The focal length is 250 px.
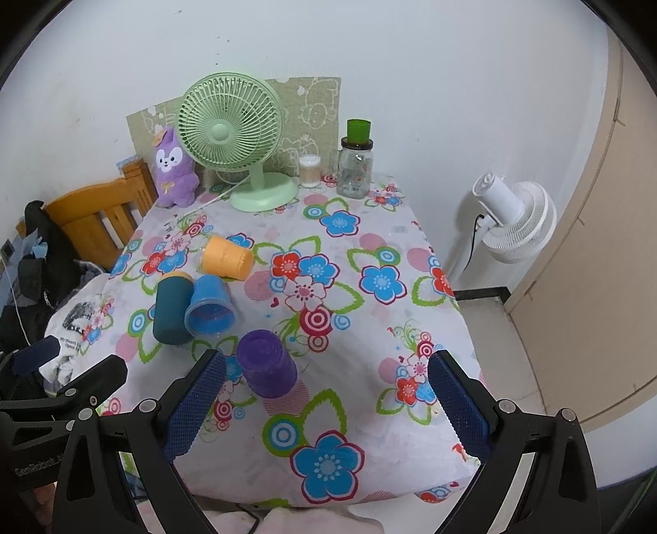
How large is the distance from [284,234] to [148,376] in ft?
1.207

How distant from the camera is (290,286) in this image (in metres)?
0.414

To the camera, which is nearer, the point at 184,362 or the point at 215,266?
the point at 184,362

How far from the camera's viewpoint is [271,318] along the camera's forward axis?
1.225 feet

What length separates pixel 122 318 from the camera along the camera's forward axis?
357 millimetres

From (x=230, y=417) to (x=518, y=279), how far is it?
154.0cm

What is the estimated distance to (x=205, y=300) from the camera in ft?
0.996

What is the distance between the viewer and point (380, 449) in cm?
25.2

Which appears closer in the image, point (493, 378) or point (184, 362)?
point (184, 362)

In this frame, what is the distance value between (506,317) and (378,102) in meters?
1.331

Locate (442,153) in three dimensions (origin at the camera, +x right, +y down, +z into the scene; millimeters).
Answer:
(353, -387, 639)

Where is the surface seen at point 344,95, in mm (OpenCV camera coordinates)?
(45, -465, 512)

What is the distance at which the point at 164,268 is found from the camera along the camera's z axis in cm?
44.1

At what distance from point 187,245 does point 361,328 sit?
40.0cm

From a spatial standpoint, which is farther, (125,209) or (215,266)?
(125,209)

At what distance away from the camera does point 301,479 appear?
227 millimetres

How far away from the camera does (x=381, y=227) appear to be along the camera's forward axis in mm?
520
